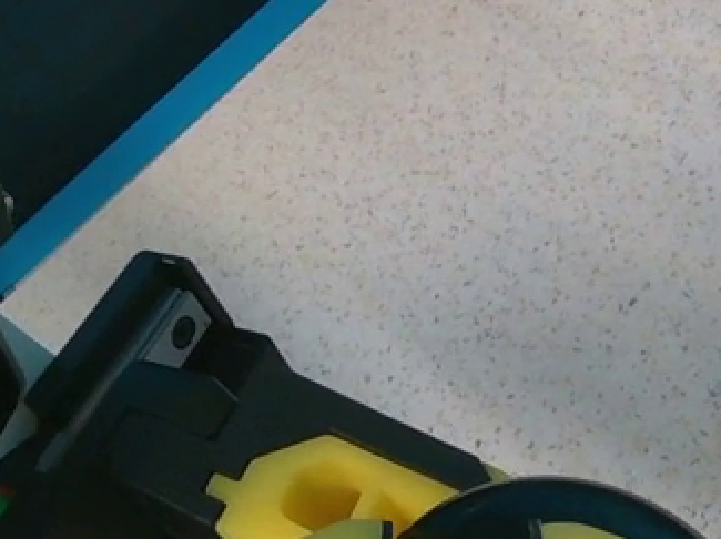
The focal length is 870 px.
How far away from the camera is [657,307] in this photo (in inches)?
16.60

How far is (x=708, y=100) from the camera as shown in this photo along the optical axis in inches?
18.86

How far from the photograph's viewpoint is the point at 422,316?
48.6 centimetres

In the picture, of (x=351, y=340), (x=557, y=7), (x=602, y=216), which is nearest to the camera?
(x=602, y=216)

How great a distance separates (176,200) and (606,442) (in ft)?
1.232

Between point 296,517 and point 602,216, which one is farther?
point 602,216

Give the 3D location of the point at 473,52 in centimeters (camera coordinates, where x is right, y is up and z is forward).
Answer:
(7.9, 15.1, 59.6)

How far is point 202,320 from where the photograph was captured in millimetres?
156

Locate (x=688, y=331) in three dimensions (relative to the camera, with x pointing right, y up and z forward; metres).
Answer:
(0.159, -0.030, 0.407)

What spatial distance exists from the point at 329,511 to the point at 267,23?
675mm

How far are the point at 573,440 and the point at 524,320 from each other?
75 millimetres

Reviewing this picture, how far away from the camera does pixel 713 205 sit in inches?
17.30

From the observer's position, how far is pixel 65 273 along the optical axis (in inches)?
25.86

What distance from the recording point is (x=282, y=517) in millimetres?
118

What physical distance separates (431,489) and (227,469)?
0.029 metres

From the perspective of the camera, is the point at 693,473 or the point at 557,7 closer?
the point at 693,473

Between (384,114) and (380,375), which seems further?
(384,114)

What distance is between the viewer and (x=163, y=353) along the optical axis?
149mm

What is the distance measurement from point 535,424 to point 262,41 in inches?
17.53

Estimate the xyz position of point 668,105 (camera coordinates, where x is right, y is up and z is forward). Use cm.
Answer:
(18.0, 9.6, 49.0)

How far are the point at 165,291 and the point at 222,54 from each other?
2.060 feet

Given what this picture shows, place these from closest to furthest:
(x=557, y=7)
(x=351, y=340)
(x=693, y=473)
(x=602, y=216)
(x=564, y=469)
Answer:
(x=693, y=473) < (x=564, y=469) < (x=602, y=216) < (x=351, y=340) < (x=557, y=7)

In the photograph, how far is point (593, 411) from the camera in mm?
407
